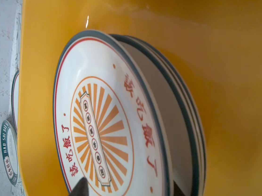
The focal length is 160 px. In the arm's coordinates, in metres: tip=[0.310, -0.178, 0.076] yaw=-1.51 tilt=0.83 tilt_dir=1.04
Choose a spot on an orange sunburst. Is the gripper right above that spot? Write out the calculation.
Orange sunburst: at (102, 132)
Where the gripper would land: (132, 182)
Offset right in the image ≈ -0.039 m
Offset up in the image ≈ 0.022 m
Image right, in the arm's axes = (cos(yaw), sin(yaw)) = (cos(-1.51), sin(-1.51)) = (0.061, -0.998)
Image up, in the arm's axes = (-sin(yaw), cos(yaw)) = (0.998, 0.061)
Move = offset right × image right + offset up × image up = -0.039 × (0.061, -0.998) + 0.022 × (0.998, 0.061) = (0.020, 0.040) m
Target = tip + move = (0.310, -0.178) + (0.020, 0.040) = (0.330, -0.138) m
Length of the move = √(0.020² + 0.040²) = 0.045 m
Lined up (within 0.02 m)? 0.045 ≥ 0.02, so no
